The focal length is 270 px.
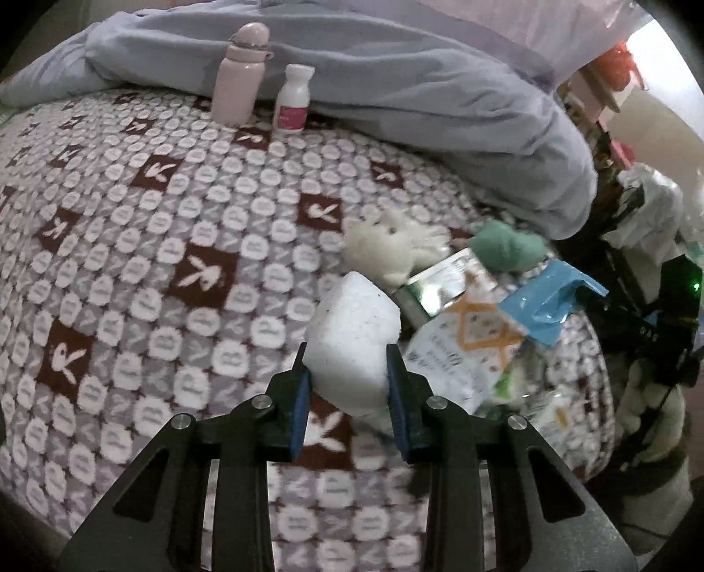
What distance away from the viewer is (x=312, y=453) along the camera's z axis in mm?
152

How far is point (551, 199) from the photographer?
342 millimetres

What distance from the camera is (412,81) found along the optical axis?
0.303 meters

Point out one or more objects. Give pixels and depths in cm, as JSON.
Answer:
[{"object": "grey duvet", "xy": [396, 88], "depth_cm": 31.1}, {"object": "pink bottle", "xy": [240, 75], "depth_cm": 26.3}, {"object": "small white bottle", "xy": [293, 99], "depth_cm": 31.1}, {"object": "patterned blanket", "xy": [132, 247], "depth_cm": 18.1}, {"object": "white foam block", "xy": [354, 341], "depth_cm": 10.6}, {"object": "orange-patterned white packet", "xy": [462, 352], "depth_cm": 19.0}]

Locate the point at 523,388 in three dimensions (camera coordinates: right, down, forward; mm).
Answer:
(183, 105, 226)

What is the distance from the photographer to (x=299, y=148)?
0.331m

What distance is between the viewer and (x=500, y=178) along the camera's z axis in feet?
1.187

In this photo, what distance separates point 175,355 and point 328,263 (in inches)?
6.11

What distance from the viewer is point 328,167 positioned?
1.091 feet

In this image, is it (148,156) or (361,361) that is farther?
(148,156)

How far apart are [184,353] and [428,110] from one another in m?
0.415

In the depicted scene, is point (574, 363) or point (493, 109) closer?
point (574, 363)

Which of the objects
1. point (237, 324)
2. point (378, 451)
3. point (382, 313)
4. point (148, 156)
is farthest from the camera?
point (148, 156)

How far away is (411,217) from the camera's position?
0.332m

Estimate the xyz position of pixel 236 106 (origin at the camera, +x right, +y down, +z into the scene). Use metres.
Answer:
(-0.160, -0.259, 0.300)

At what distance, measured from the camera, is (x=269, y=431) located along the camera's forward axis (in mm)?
69

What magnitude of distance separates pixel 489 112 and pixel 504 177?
0.108 meters

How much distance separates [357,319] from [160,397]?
13.8 centimetres
